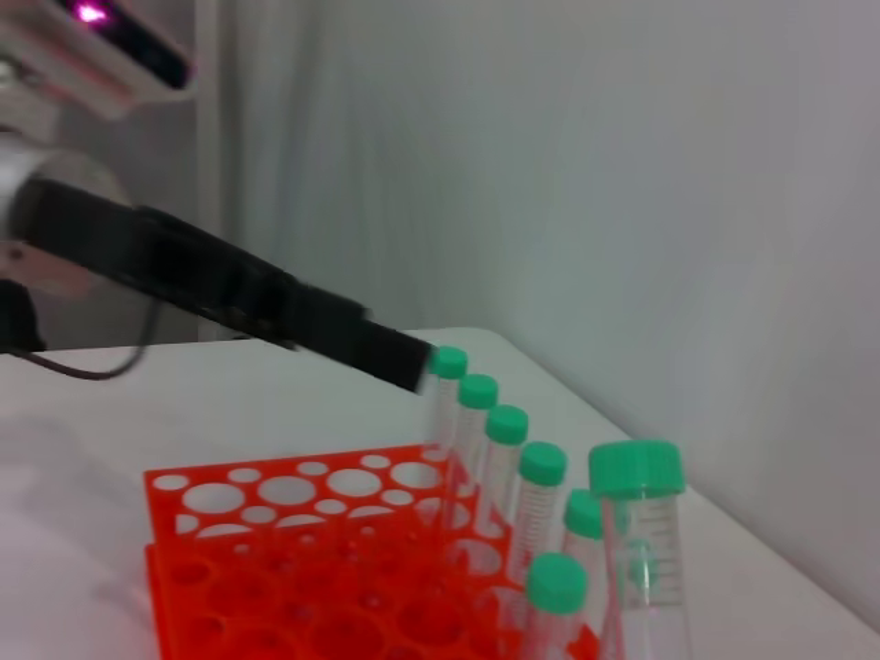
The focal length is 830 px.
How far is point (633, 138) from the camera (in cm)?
61.3
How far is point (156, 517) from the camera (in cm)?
38.0
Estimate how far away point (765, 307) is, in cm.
52.3
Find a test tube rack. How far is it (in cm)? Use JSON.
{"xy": [352, 523], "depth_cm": 42.8}
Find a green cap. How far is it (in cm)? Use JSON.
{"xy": [557, 583], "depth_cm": 27.3}
